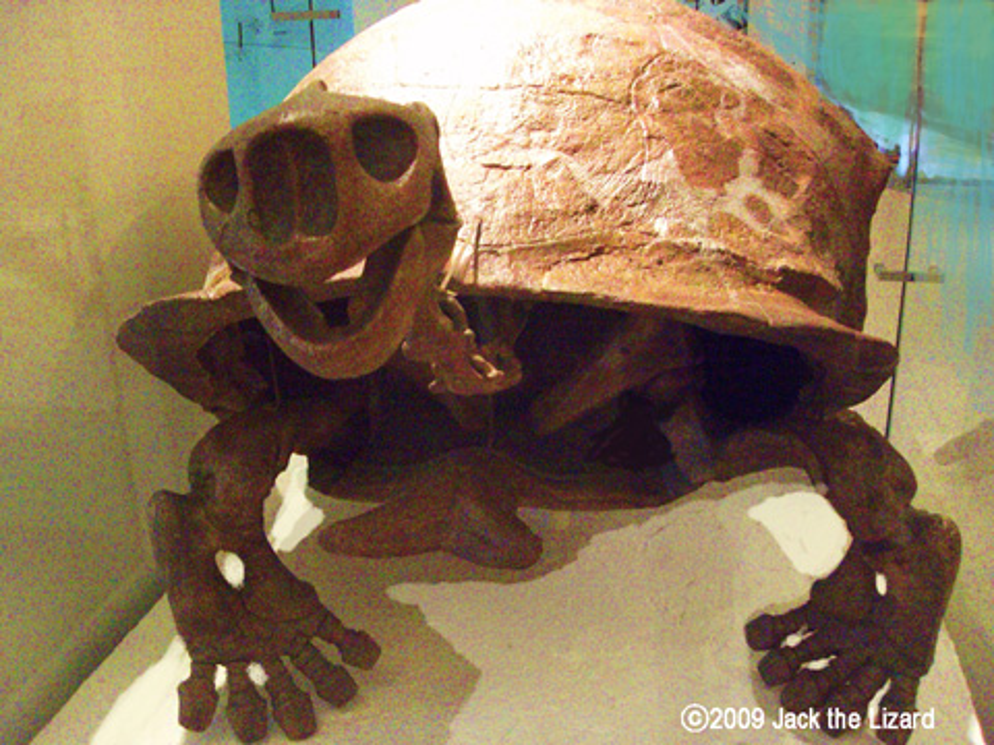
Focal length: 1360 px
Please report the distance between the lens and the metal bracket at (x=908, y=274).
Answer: 72.4in from the camera.
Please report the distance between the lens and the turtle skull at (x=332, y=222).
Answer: 39.2in from the camera.
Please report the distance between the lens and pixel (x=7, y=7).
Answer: 56.9in from the camera.
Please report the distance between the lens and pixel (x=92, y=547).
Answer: 67.5in from the camera.
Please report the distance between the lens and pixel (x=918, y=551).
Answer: 61.4in from the camera.
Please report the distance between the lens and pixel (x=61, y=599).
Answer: 64.2in from the camera.
